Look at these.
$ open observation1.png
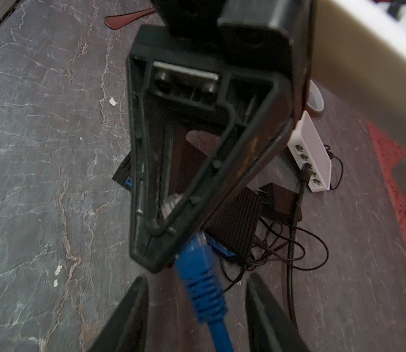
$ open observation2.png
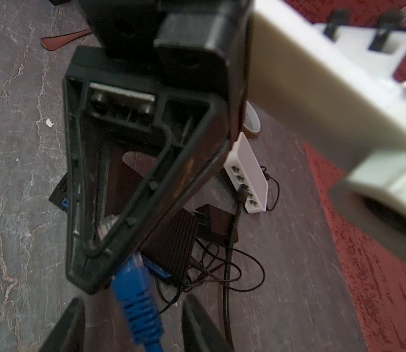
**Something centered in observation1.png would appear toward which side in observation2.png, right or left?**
Left.

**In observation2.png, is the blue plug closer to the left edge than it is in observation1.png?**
Yes.

